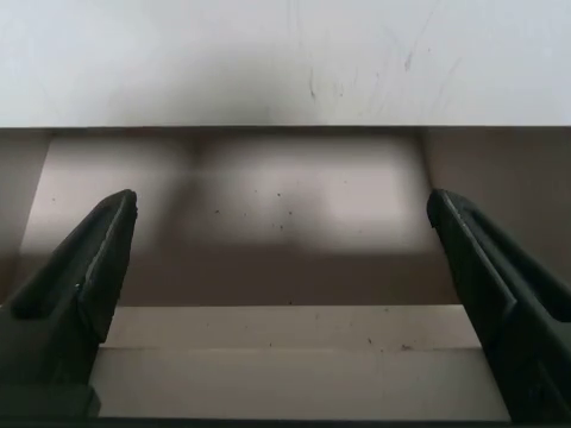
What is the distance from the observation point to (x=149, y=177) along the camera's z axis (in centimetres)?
30.7

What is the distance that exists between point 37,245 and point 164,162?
115 mm

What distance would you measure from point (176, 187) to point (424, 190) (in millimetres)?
197

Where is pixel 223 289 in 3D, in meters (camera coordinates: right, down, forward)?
(-0.046, 0.055, 0.279)

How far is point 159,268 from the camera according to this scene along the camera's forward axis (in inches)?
11.08

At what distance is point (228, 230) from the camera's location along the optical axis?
29.5 centimetres

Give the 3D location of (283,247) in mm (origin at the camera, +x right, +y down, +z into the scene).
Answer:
(-2, 25, 293)

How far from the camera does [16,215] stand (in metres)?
0.272

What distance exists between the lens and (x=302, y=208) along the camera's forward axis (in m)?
0.306

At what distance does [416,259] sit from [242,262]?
129 millimetres

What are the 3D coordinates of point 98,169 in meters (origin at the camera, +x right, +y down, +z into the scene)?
(-0.154, -0.037, 0.307)

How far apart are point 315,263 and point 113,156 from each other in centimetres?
18.6

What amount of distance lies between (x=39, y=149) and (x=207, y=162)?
0.136 m

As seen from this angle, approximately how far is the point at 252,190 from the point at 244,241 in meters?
0.043

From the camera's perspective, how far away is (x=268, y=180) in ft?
1.030

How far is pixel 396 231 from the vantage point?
0.995 ft

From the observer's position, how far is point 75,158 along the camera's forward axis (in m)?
0.310

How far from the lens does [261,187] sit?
311mm
